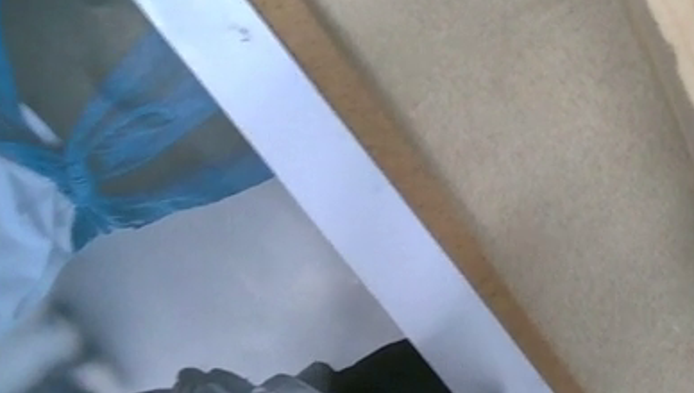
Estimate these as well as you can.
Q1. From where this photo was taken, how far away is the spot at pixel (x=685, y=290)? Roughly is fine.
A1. around 5 in

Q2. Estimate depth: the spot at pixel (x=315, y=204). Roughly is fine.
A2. around 6 in

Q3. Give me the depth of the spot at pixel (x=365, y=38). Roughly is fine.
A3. around 6 in

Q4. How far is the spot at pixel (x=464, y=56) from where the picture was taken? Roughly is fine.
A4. around 5 in

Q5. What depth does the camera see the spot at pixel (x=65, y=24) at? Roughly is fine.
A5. around 6 in

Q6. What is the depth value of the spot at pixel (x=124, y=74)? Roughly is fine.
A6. around 6 in

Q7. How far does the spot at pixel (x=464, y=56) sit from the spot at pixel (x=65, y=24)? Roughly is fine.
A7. around 3 in

